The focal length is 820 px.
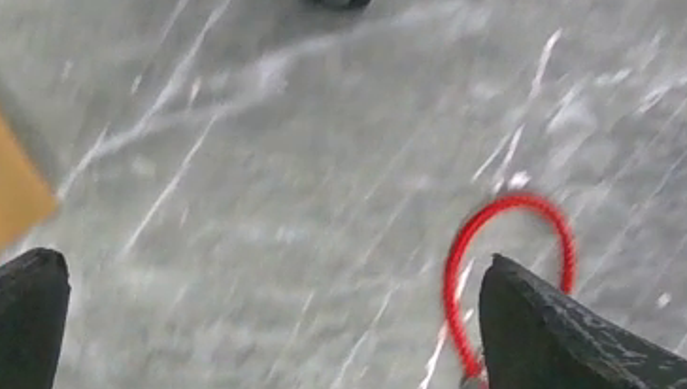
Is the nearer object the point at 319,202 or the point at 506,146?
the point at 319,202

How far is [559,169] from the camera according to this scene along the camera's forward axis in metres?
0.35

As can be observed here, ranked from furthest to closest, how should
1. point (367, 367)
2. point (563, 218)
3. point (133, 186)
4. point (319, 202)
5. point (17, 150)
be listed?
point (563, 218) > point (367, 367) > point (319, 202) > point (133, 186) > point (17, 150)

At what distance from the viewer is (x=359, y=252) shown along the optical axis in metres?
0.32

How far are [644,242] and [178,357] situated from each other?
8.72 inches

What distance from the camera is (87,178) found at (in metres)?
0.27

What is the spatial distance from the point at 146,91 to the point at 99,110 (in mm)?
17

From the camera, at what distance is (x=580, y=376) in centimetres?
9.6

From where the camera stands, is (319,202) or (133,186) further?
(319,202)

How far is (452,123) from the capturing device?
0.33m

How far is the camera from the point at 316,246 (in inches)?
12.32

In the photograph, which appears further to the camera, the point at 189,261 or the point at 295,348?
the point at 295,348

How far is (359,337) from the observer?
331 mm

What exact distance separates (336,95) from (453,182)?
65 millimetres

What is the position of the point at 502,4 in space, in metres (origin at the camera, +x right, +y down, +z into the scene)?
(0.063, -0.075, 0.323)

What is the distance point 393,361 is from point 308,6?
0.490 feet

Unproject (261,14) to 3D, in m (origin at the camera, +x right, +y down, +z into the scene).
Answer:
(-0.029, -0.063, 0.282)

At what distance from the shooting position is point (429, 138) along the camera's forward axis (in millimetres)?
323

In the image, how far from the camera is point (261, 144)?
0.963 ft

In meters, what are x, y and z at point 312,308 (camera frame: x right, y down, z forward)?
(-0.012, 0.044, 0.319)

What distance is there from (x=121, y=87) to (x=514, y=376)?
18.5 cm

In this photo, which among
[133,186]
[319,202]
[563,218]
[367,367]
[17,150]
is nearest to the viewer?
[17,150]
